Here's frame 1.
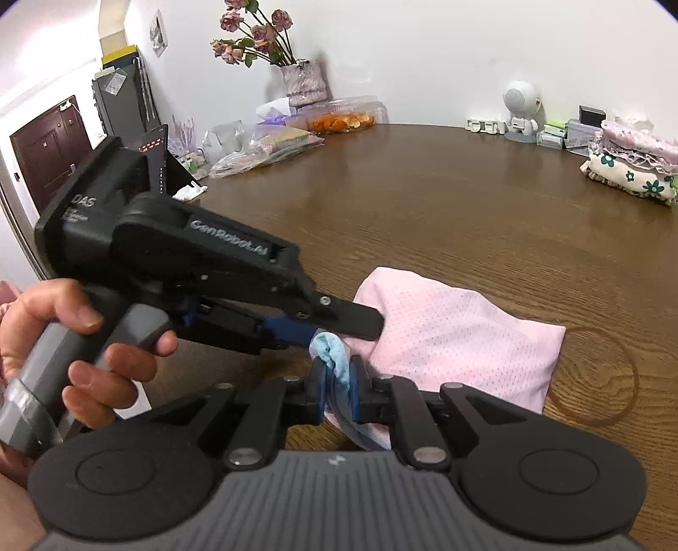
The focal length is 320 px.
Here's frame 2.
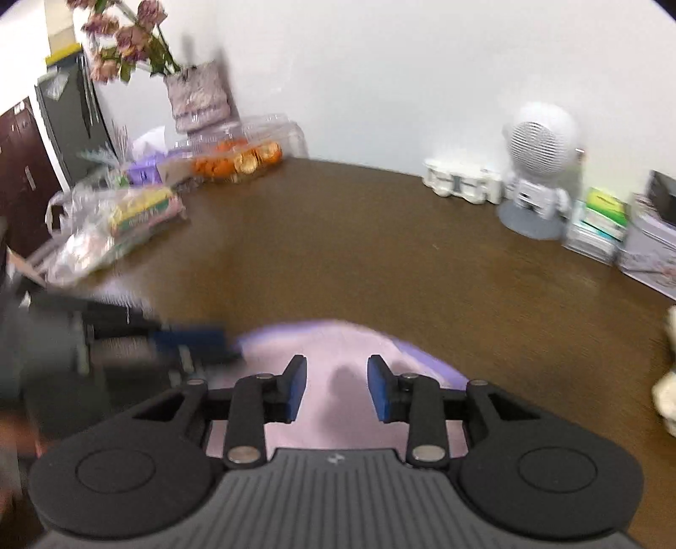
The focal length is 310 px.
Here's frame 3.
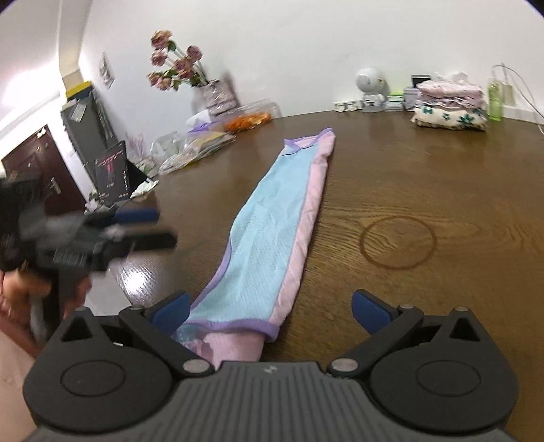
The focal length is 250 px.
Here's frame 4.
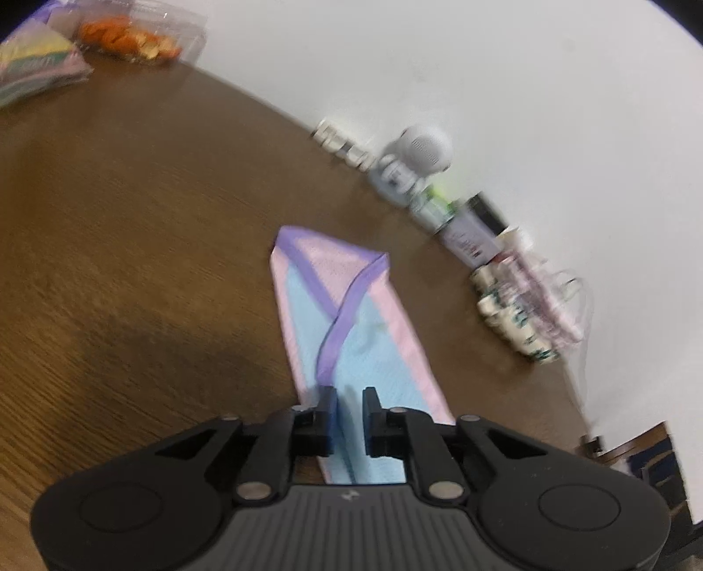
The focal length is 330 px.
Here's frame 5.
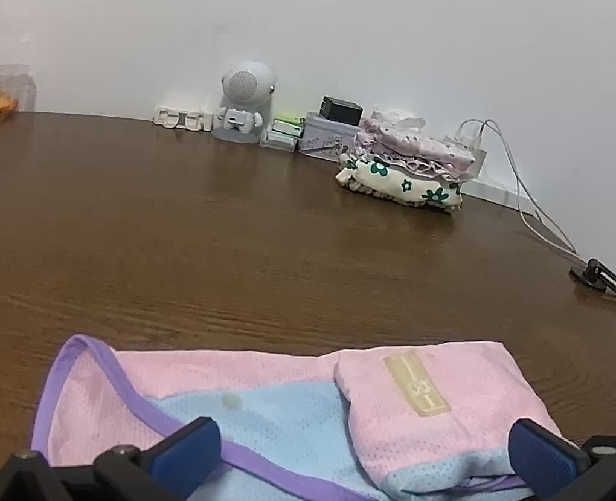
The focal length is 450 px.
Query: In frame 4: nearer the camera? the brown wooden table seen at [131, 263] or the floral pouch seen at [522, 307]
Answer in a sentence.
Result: The brown wooden table is the nearer one.
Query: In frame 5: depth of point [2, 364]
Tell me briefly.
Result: Somewhere near 19.9 centimeters.
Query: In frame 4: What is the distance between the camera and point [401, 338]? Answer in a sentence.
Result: I'd estimate 25.7 centimeters.
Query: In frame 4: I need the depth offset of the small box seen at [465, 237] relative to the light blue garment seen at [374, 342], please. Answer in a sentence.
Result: The small box seen at [465, 237] is 26.3 centimeters farther back.
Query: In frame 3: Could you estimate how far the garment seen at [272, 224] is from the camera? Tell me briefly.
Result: Around 30.1 centimeters.
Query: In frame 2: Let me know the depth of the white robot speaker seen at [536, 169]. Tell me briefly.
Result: Somewhere near 23.8 centimeters.
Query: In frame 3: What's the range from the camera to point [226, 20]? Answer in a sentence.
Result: It's roughly 75.3 centimeters from the lens.
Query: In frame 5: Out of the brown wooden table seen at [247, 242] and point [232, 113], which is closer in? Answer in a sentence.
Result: The closer one is the brown wooden table seen at [247, 242].
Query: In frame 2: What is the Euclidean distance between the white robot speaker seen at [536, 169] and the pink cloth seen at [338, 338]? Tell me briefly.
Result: Somewhere around 23.6 centimeters.
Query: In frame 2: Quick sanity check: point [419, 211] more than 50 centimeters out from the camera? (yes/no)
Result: No.
